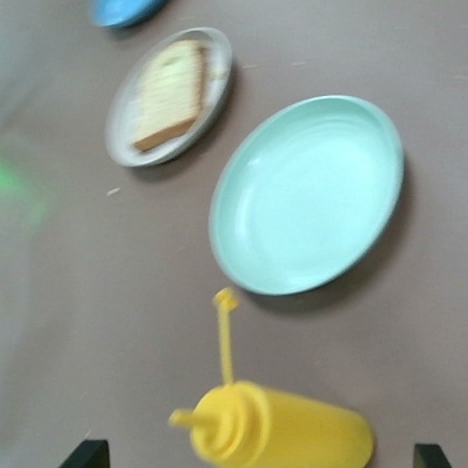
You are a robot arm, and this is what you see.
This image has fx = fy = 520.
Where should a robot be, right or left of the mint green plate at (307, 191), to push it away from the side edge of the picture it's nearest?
right
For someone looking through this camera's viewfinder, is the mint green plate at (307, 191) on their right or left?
right
